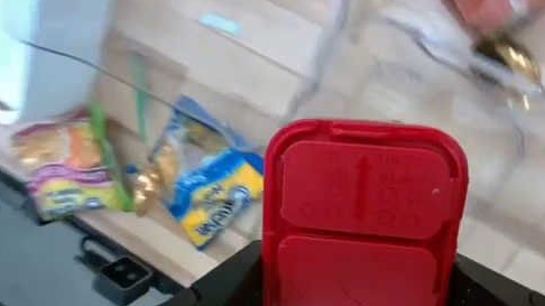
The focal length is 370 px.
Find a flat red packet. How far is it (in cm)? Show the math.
Location: (361, 246)
Endpoints: (262, 239), (454, 257)
Span in pixels = sqrt((454 - 262)^2 + (257 - 239)^2) = 193 px
Physical span: about 4.7 cm
Distance from the camera = focal length * physical span / span in pixels = 370 * 4.7 / 193 = 9.0 cm
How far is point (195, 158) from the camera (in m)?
0.332
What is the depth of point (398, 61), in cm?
30.6
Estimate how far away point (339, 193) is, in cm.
8.6
